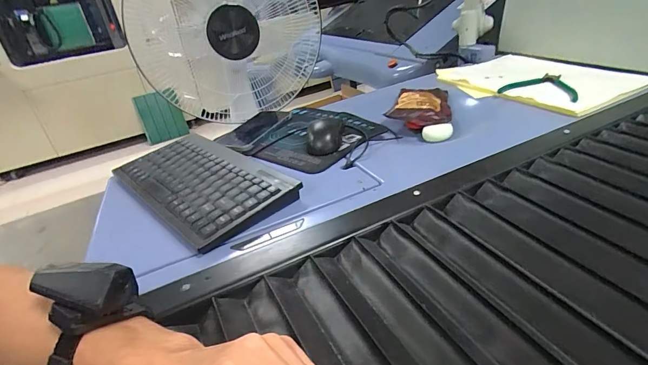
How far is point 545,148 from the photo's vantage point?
51.2cm

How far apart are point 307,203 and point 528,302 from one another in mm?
255

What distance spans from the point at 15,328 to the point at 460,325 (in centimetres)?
34.3

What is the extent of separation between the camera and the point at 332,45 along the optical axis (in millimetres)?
1852

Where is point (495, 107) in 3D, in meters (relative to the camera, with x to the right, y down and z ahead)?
(0.304, -0.133, 0.650)

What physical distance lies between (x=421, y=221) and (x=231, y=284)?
21.5 cm

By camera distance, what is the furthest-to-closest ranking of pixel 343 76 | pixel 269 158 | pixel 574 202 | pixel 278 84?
pixel 343 76, pixel 278 84, pixel 269 158, pixel 574 202

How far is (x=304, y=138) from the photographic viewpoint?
2.040ft

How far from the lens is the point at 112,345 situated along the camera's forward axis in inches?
9.50

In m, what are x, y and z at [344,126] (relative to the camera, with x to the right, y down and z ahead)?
(0.035, -0.094, 0.619)

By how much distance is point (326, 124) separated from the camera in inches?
23.03

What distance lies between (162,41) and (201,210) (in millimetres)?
614

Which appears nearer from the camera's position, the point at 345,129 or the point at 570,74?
the point at 345,129

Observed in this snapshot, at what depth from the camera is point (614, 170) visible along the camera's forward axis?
44.4 cm

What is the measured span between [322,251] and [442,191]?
17.1 cm

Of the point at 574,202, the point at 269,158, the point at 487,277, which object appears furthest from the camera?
the point at 269,158

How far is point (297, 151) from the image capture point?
585 mm

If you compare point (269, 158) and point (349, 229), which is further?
point (269, 158)

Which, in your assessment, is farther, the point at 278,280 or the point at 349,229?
the point at 349,229

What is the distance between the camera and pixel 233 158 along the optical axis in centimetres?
52.8

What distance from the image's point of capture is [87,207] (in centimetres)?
108.3

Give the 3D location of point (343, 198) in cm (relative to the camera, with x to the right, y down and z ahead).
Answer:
(2.4, 2.0, 45.4)

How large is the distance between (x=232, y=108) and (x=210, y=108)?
63 millimetres
